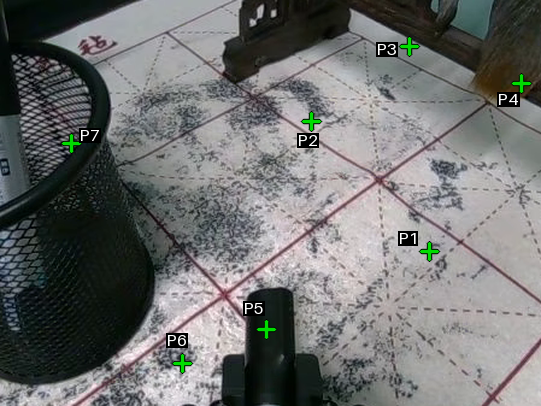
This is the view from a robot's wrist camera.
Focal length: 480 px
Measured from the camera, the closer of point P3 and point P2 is point P2.
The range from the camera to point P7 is 19 cm.
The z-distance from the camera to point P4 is 19 cm.
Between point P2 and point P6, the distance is 16 cm.
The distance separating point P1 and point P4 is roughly 8 cm.
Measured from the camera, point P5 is 16 cm away.
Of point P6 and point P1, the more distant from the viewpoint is point P1.
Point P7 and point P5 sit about 11 cm from each other.
